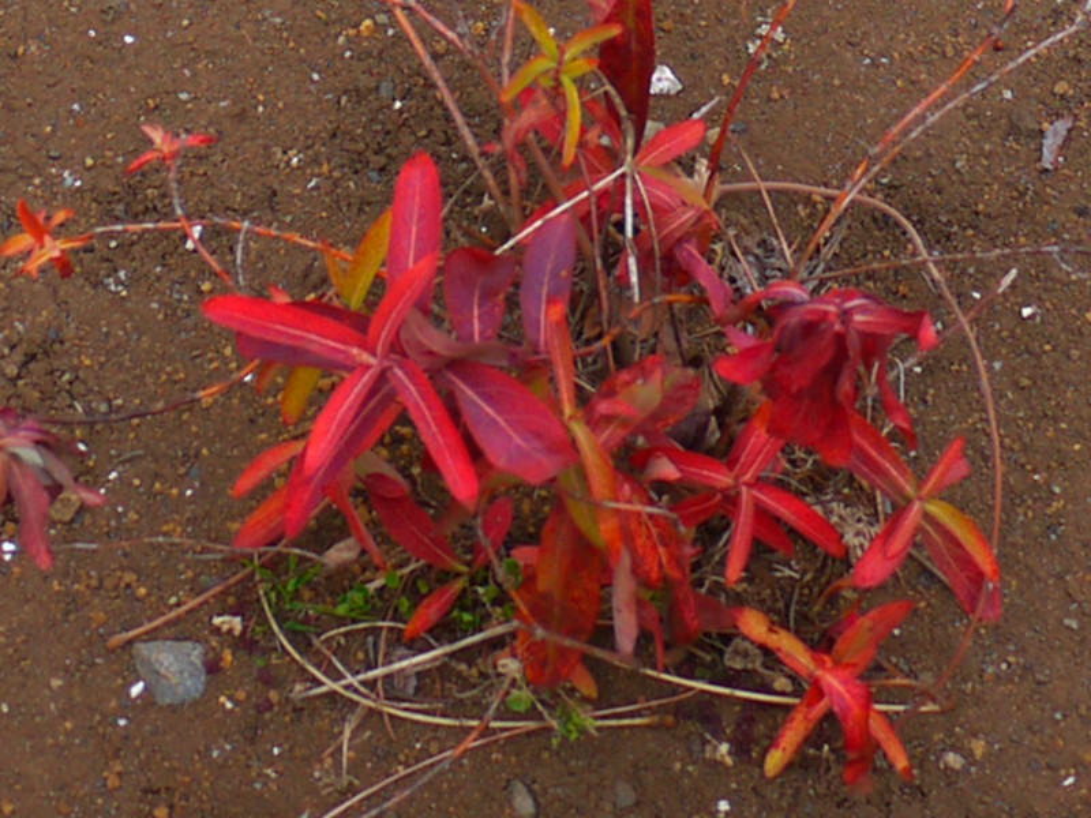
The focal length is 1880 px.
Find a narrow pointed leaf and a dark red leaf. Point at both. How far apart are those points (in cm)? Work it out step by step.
Narrow pointed leaf: pixel (289, 330), depth ≈ 49.7 cm
Dark red leaf: pixel (338, 441), depth ≈ 49.3 cm
Gap in the image plane ≈ 3.2 cm
Depth gap = 49.7 − 49.3 = 0.4 cm
Total distance = √(gap in the image plane² + depth gap²) = √(3.2² + 0.4²) = 3.2 cm
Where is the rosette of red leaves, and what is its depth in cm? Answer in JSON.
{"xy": [821, 360], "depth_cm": 49.4}
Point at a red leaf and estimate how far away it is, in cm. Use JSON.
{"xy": [559, 600], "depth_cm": 54.3}
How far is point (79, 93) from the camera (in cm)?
74.7
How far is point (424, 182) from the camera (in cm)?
53.0
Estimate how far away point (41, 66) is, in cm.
75.4
